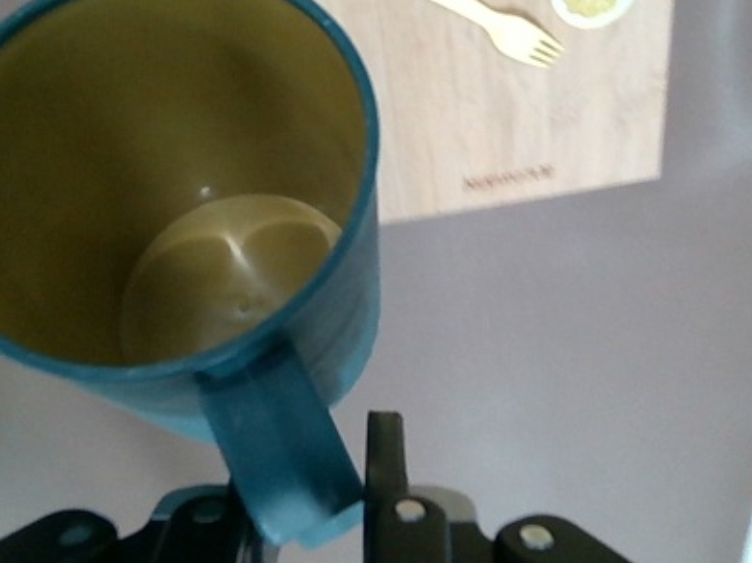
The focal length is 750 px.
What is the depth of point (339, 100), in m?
0.15
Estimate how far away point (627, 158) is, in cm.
57.5
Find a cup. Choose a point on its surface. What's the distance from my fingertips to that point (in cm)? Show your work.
Where the fingertips would meet: at (326, 483), depth ≈ 16.4 cm
Cup: at (143, 183), depth ≈ 19.1 cm
Ahead = object depth - fingertip depth = 19.1 - 16.4 = 2.7 cm
Right of the fingertips ≈ -4.9 cm
Down from the fingertips ≈ -6.7 cm
Total distance = √(ahead² + right² + down²) = √(2.7² + (-4.9)² + (-6.7)²) = 8.7 cm
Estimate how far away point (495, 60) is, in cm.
51.4
